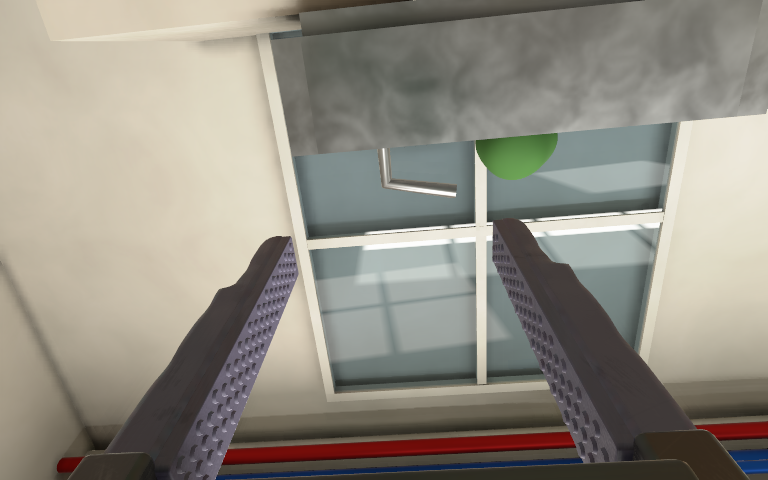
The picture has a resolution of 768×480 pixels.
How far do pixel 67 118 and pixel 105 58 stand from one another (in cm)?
20.9

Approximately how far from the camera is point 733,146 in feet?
3.91

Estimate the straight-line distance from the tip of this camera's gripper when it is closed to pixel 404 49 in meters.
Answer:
0.50

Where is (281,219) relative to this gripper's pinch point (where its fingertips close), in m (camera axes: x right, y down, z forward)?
(-0.308, -0.064, 1.139)

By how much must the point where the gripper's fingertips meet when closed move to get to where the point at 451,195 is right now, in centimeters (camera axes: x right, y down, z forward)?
(16.3, -11.2, 91.5)

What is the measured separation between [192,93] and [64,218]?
577 millimetres

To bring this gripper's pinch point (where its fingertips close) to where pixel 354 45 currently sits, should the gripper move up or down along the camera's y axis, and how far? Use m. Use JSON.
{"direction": "up", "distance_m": 0.266}

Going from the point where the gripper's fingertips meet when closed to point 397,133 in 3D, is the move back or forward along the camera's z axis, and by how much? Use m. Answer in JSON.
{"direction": "forward", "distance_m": 0.475}

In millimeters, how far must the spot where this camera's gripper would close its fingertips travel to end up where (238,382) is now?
79

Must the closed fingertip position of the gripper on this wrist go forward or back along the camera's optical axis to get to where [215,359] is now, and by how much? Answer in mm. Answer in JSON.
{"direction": "back", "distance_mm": 66}

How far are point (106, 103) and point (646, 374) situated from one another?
1408mm

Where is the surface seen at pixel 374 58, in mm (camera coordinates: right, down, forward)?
(-13, -248, 602)

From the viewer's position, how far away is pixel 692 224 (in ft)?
4.22

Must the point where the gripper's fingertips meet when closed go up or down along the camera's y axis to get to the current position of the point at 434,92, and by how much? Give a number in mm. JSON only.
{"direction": "up", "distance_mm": 210}

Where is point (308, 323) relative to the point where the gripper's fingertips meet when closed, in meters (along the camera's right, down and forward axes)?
(-0.253, 0.274, 1.290)

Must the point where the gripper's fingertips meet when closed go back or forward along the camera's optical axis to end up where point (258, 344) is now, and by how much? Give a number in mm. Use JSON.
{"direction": "back", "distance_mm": 45}

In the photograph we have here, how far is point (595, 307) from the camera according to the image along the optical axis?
106 millimetres

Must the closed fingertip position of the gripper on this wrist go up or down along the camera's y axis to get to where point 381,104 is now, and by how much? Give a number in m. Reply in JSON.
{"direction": "up", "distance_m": 0.196}

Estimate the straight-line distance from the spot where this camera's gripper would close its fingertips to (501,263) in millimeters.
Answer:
41

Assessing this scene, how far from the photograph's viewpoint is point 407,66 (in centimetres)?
60.5
